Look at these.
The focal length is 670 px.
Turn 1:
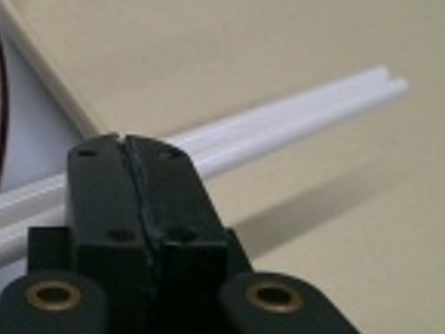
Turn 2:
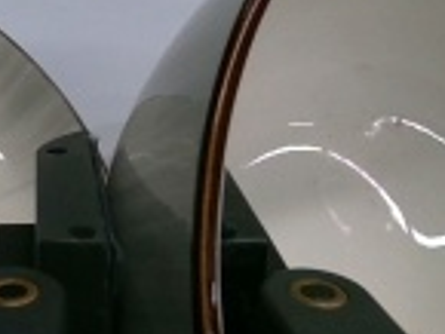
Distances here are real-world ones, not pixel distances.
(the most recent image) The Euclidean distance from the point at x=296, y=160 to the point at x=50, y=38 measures 121 mm.
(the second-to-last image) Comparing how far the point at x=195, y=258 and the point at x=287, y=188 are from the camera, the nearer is the point at x=195, y=258.
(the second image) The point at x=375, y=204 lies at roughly 183 mm from the camera.
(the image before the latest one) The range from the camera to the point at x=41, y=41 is 155 mm.
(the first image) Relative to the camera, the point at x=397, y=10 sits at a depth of 224 mm.
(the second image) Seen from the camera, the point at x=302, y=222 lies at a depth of 173 mm.
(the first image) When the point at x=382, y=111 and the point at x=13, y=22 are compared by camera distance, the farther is the point at x=382, y=111.
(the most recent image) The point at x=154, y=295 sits 81 mm from the camera.
